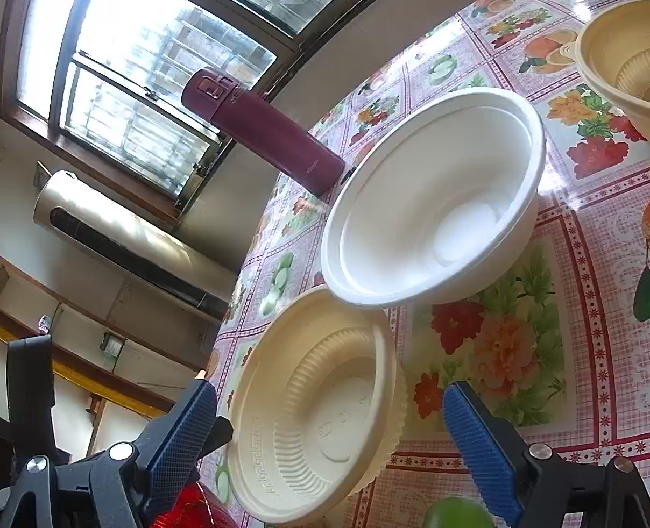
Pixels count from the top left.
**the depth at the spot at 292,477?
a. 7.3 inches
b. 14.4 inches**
a.

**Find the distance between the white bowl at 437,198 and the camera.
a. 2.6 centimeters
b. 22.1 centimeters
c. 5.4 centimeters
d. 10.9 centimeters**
b.

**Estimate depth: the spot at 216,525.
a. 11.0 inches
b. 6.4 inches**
b.

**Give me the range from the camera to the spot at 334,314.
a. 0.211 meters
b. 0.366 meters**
a.

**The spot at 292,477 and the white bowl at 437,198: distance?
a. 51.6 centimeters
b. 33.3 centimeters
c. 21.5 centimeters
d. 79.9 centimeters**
c.

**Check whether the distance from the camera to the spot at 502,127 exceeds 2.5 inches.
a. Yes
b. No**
a.

